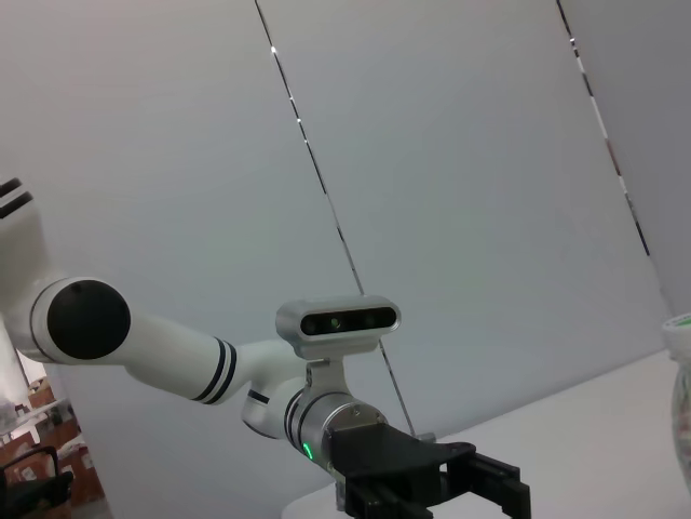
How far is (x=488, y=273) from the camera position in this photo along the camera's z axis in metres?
0.93

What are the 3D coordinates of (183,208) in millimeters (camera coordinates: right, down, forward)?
(-229, -71, 885)

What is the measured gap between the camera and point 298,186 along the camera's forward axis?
90.2 cm

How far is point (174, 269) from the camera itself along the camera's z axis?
884mm

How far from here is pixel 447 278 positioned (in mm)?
921

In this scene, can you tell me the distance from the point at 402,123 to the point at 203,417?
1.593 ft

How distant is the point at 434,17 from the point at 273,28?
22.4 cm

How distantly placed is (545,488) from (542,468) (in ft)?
0.15

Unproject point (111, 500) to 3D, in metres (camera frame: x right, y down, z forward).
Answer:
(-0.316, 0.314, 0.867)

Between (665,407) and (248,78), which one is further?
(248,78)

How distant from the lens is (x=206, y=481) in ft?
2.88

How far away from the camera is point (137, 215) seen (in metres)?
0.88

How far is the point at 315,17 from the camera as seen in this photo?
2.968 feet

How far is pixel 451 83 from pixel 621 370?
0.47 m

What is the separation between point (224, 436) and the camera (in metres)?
0.88

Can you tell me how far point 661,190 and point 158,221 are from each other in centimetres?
66.9

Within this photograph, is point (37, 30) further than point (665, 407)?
Yes

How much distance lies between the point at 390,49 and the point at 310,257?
0.31 m

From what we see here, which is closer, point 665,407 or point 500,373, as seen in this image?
point 665,407

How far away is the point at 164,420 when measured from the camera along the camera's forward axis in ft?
2.88

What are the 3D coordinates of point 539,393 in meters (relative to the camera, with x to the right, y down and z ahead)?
(0.264, 0.187, 0.929)
